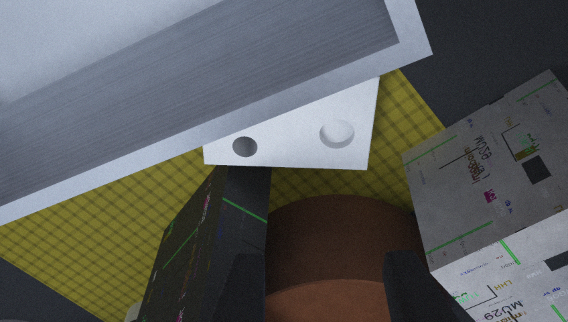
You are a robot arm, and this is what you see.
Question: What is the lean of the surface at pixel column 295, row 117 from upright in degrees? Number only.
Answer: 90

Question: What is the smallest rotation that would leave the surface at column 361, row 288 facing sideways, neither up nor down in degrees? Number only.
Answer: 90

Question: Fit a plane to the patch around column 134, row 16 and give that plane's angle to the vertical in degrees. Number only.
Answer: 90

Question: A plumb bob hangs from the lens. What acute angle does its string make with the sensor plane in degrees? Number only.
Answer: 54

